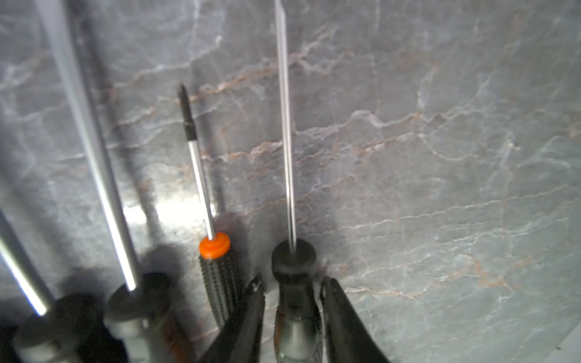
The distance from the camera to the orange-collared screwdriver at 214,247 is 75 mm.
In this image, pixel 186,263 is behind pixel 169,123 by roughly 24 mm.
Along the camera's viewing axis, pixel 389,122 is 71 mm out.
